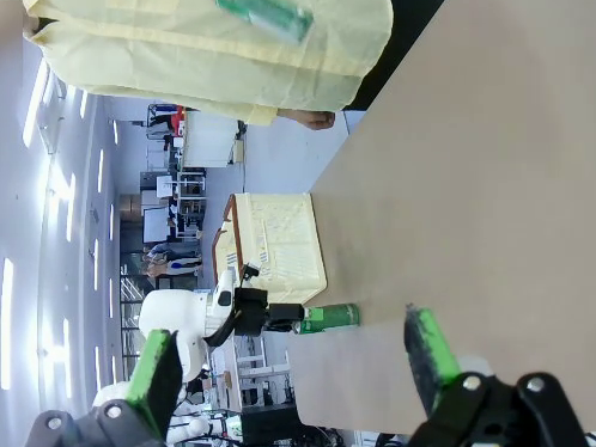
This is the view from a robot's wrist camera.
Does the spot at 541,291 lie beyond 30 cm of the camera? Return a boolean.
True

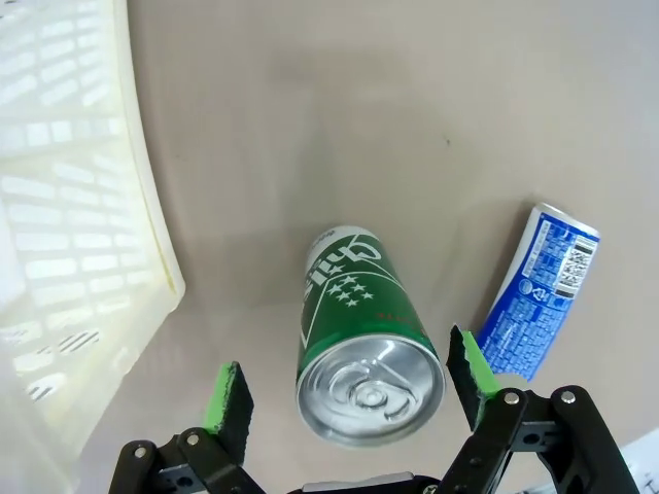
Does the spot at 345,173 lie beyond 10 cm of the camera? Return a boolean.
True

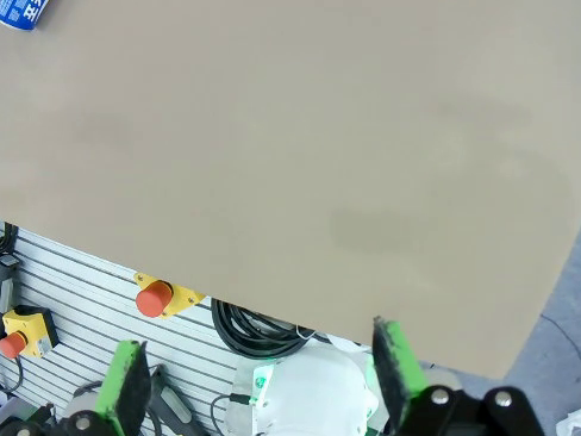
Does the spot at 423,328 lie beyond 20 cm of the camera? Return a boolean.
True

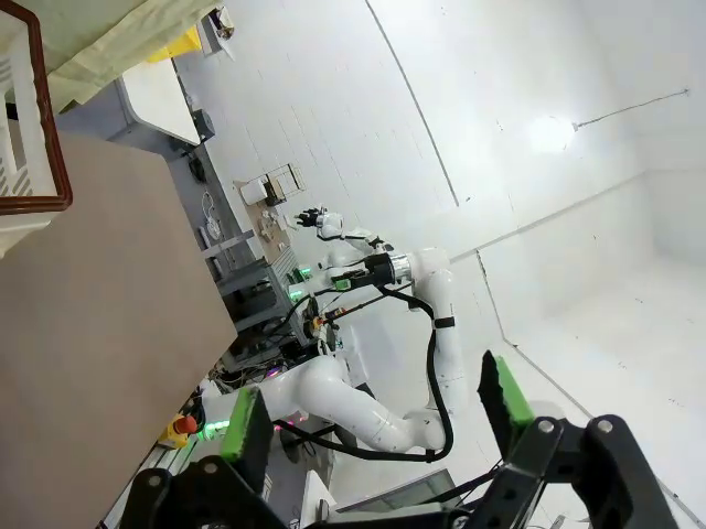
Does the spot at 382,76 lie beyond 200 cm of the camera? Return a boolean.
True

